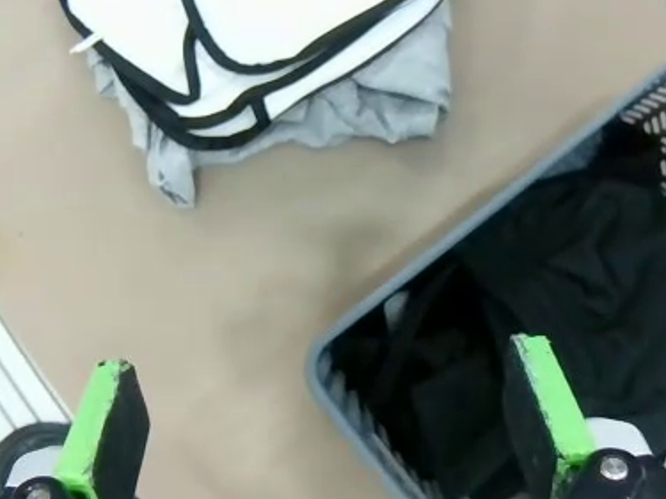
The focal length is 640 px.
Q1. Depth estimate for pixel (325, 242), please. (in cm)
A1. 46.6 cm

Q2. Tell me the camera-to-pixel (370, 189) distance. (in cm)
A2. 46.8 cm

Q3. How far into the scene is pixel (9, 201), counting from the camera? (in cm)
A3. 46.3 cm

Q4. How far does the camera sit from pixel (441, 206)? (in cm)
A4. 46.8 cm

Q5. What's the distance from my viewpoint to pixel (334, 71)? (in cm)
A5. 41.7 cm

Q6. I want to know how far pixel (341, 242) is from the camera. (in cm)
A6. 46.6 cm

